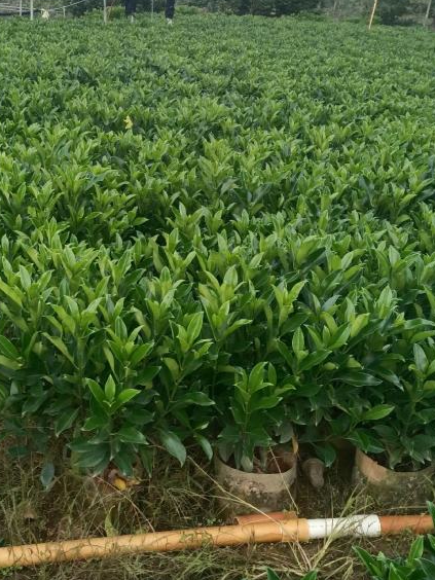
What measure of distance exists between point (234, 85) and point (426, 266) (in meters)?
6.18

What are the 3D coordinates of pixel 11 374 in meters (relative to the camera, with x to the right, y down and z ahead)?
(-0.74, 0.30, 2.47)

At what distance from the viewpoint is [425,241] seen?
382cm

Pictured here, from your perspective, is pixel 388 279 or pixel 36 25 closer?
pixel 388 279

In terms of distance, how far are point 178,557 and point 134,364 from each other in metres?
0.68

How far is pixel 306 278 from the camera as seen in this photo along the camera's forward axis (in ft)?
10.4

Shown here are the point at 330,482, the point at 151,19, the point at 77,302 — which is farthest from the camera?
the point at 151,19

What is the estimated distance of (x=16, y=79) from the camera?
764 centimetres

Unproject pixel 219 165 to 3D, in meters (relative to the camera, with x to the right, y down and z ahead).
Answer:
(0.01, -0.81, 4.48)

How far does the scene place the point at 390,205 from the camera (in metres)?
4.50

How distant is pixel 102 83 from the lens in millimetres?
7913

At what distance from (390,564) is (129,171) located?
3.26 meters

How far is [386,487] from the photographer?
113 inches

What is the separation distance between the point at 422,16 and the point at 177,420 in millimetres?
43600

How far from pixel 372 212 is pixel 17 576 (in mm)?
2862

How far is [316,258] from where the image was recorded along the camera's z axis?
3.29m

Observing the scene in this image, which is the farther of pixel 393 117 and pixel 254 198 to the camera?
pixel 393 117

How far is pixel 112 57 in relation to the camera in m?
10.5

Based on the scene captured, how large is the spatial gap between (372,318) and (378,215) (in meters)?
1.97

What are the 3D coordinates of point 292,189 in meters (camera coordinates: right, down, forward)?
(0.49, -0.66, 4.57)

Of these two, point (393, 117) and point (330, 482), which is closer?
point (330, 482)

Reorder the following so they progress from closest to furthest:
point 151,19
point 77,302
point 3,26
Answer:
point 77,302 → point 3,26 → point 151,19

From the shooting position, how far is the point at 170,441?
248 cm
